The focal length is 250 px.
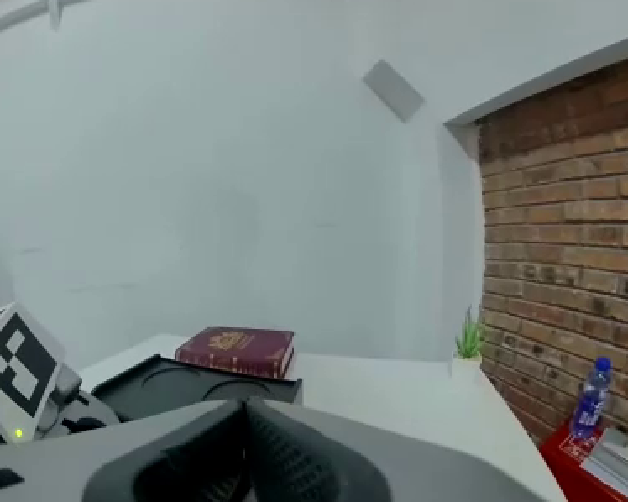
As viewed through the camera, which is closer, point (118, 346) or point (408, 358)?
point (118, 346)

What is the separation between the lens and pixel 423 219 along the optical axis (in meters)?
1.060

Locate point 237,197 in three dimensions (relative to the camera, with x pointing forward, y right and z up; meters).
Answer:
(0.867, -0.266, 0.196)

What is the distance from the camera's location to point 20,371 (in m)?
0.081

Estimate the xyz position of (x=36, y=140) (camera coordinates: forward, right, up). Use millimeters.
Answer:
(571, -1046, 481)

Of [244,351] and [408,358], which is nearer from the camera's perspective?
[244,351]

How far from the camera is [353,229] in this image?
1.029 metres

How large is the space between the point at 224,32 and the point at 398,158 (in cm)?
91.5

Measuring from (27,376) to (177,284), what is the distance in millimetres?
767

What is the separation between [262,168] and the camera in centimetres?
89.9

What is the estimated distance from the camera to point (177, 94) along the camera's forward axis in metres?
0.782

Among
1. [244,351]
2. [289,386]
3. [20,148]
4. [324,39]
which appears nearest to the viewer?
[289,386]

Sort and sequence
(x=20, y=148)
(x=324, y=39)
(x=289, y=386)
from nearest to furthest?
(x=289, y=386) → (x=20, y=148) → (x=324, y=39)

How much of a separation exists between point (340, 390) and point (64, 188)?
1102 mm

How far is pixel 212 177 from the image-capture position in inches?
32.86

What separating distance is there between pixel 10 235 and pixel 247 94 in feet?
3.667

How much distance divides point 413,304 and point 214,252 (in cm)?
85.9

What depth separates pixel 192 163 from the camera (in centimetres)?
80.8

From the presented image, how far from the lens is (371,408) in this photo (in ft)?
1.347

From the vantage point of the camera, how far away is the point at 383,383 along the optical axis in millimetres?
485

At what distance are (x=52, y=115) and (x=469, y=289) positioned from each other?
186.8 centimetres

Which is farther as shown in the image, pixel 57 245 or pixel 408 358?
pixel 408 358

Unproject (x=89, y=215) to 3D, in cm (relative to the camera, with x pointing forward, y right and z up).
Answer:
(67.3, -78.7, 14.4)
